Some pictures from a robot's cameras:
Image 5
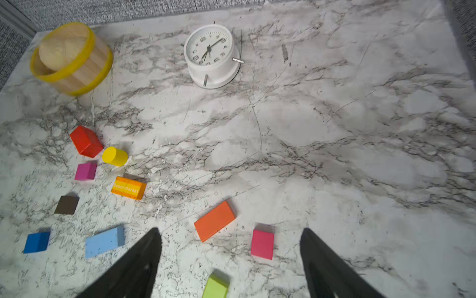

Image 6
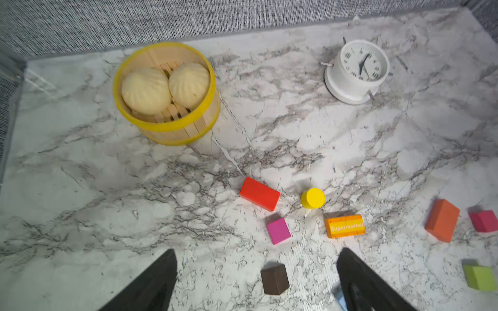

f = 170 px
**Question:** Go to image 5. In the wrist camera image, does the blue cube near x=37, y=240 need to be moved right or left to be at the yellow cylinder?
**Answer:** right

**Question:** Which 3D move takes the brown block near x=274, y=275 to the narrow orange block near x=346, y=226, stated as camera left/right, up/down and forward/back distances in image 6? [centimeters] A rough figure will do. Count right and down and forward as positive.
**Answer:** [12, -6, 3]

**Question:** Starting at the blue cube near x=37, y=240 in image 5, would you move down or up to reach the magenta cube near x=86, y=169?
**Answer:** up

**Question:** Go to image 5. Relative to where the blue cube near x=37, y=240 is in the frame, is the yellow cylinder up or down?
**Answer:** up

